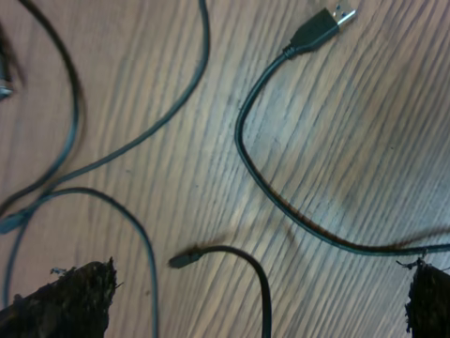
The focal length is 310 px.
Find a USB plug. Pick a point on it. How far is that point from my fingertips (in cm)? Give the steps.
Where the fingertips would meet: at (264, 279), depth ≈ 9.5 cm
USB plug: at (322, 26), depth ≈ 18.5 cm
Ahead = object depth - fingertip depth = 18.5 - 9.5 = 9.0 cm
Right of the fingertips ≈ 3.5 cm
Down from the fingertips ≈ -12.1 cm
Distance = √(ahead² + right² + down²) = √(9.0² + 3.5² + (-12.1)²) = 15.5 cm
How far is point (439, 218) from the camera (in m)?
0.194
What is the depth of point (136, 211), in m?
0.243
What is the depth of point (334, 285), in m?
0.216
